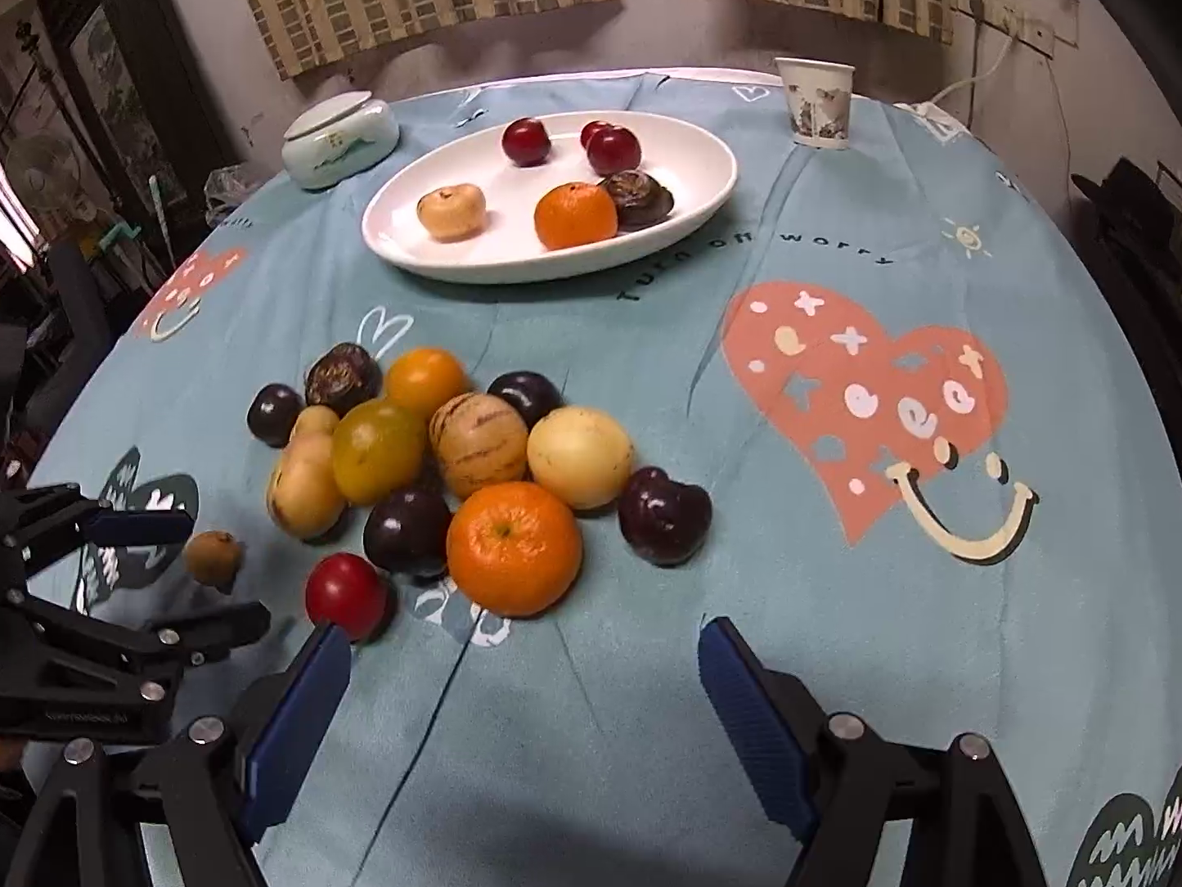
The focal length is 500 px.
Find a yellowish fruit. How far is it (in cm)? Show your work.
Position in the image: (582, 453)
Endpoints: (537, 423), (624, 485)
Span in pixels = sqrt((624 - 537)^2 + (485 - 423)^2) = 107 px
True span ≈ 3.6 cm
Depth = focal length * true span / span in pixels = 500 * 3.6 / 107 = 16.8 cm
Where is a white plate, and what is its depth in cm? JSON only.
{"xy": [690, 161], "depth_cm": 28.7}
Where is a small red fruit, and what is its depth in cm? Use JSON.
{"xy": [345, 590], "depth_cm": 16.7}
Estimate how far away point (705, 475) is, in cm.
18.4
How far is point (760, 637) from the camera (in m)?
0.150
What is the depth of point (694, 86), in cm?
40.6
